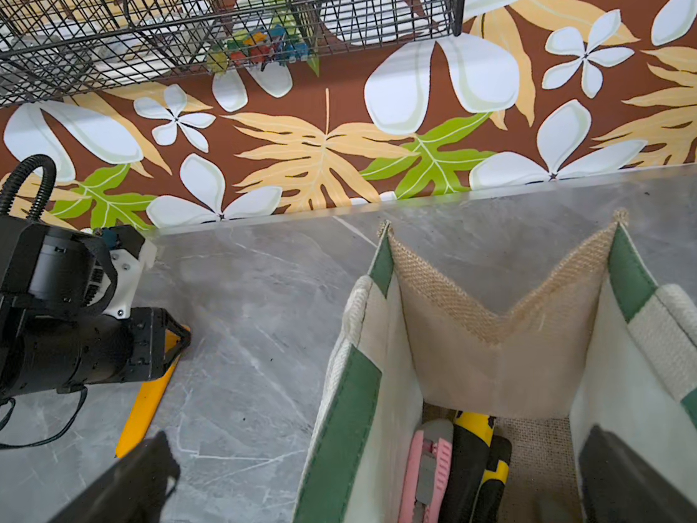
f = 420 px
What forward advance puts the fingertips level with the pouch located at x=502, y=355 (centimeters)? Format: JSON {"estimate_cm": 11.9}
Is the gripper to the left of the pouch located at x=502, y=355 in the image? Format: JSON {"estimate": true}
